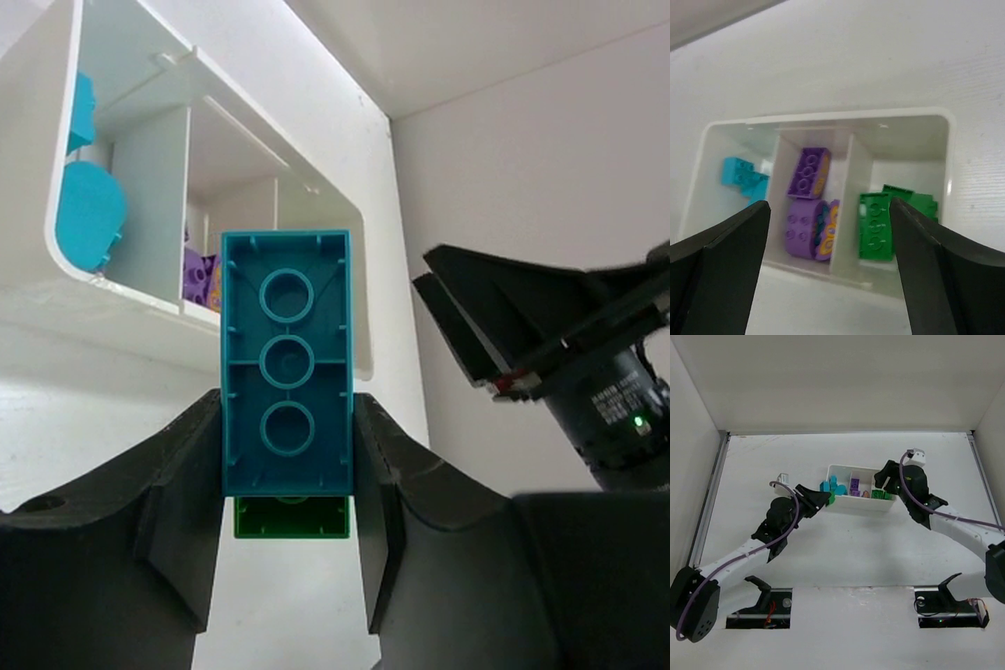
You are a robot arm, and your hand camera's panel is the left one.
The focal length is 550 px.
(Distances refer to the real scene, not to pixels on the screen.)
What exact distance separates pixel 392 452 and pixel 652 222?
755mm

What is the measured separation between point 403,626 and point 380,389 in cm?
58.7

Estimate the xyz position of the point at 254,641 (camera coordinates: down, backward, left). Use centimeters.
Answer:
(21.7, -37.9, 5.7)

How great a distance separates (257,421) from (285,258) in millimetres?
42

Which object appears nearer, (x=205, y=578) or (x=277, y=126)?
(x=205, y=578)

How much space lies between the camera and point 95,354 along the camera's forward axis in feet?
0.99

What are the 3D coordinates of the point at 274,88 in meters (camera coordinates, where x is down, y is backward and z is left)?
(-0.242, -0.536, 0.060)

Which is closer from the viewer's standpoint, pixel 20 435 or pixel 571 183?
pixel 20 435

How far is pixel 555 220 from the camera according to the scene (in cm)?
77.2

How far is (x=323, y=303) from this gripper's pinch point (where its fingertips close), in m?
0.03

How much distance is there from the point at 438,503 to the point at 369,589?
0.04 metres

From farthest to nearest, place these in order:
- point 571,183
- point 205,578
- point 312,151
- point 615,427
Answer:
point 571,183 → point 312,151 → point 615,427 → point 205,578

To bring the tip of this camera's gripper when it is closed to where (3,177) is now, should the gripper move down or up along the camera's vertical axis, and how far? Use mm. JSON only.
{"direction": "up", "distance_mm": 83}

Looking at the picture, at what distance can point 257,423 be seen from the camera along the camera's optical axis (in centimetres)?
13.4

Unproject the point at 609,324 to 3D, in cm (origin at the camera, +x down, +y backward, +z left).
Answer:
(-0.5, -28.2, -14.0)

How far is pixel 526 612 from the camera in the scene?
37mm

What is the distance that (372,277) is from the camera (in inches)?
27.00

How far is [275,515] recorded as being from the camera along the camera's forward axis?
0.468 feet

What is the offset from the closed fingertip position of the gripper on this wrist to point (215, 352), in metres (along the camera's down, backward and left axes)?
(-0.008, -0.161, 0.058)

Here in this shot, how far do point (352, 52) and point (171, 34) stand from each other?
0.53 metres

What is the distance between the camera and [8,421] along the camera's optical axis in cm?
25.2

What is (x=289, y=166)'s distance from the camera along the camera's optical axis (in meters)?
0.37

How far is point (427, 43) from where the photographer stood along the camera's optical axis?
0.73 m

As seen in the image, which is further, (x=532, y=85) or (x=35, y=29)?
(x=532, y=85)

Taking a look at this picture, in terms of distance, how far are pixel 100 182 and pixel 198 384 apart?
0.494ft

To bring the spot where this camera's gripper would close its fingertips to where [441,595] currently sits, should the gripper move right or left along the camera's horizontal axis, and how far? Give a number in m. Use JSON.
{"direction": "right", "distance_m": 0.021}

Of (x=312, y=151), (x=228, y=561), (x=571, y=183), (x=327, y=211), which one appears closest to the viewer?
(x=228, y=561)
